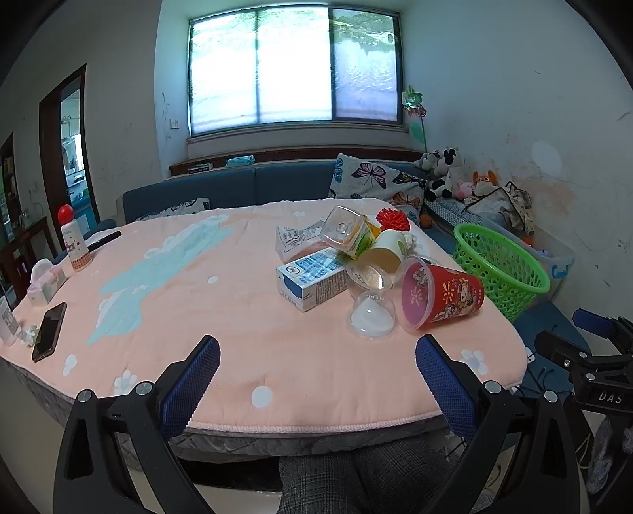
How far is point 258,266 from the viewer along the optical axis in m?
0.433

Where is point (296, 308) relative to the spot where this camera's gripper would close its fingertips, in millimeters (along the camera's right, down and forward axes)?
(-27, 20, 201)

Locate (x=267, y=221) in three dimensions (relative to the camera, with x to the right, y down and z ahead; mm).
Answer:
(-127, -124, 625)

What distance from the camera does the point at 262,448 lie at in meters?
0.204

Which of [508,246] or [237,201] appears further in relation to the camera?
[237,201]

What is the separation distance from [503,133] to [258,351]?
1.471 m

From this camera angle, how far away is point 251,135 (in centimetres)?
187.5

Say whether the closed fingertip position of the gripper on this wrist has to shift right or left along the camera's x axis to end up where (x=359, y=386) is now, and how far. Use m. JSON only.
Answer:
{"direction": "right", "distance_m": 0.044}

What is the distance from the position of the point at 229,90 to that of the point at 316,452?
2501 mm

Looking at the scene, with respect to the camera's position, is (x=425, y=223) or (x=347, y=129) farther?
(x=347, y=129)

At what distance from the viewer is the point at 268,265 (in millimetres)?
435

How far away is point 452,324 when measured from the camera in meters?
0.288

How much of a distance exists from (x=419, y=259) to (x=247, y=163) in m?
1.520

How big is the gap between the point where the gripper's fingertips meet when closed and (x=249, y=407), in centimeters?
14.0

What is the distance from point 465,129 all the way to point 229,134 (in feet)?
6.219

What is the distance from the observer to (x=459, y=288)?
0.847 ft

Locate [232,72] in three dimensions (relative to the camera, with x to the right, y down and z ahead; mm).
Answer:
(-766, -1816, 1601)

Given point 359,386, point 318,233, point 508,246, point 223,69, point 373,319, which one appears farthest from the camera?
point 223,69

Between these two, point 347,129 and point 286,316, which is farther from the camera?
point 347,129

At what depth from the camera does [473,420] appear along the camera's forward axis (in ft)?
0.177

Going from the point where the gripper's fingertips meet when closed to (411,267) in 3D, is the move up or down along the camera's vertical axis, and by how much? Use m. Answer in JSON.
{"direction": "up", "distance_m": 0.037}

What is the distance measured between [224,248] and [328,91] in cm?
207.9

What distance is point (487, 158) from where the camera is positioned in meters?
1.039

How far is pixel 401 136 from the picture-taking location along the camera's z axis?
6.454 ft

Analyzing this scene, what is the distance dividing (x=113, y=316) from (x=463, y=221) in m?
1.421

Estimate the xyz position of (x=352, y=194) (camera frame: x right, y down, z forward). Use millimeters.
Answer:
(214, -429, 1357)

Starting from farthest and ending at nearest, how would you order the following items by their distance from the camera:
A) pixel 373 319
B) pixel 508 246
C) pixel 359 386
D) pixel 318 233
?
pixel 508 246 → pixel 318 233 → pixel 373 319 → pixel 359 386
